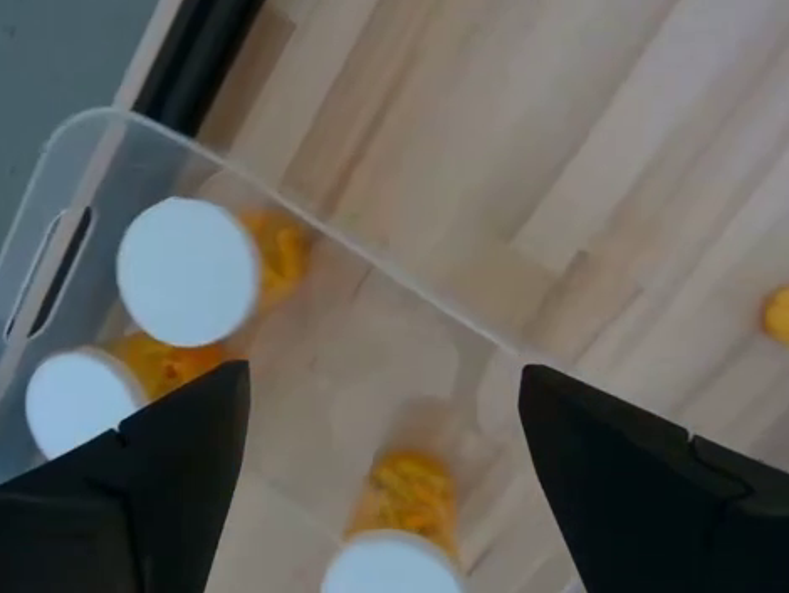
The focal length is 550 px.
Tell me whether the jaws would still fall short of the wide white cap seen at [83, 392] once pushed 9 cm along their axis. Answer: No
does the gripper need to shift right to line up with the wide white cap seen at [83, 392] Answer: No
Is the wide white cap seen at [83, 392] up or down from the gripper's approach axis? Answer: Down
